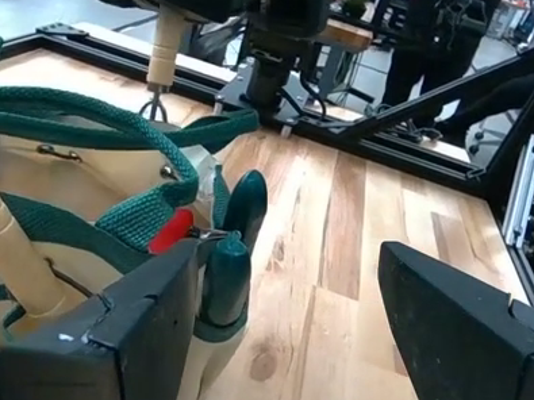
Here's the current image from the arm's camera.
Could you tell me the side and height adjustment to line the gripper up with the bag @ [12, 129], in centimeters? Return JSON. Use signs: + is left and up. -> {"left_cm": 10.2, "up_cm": 2.0}
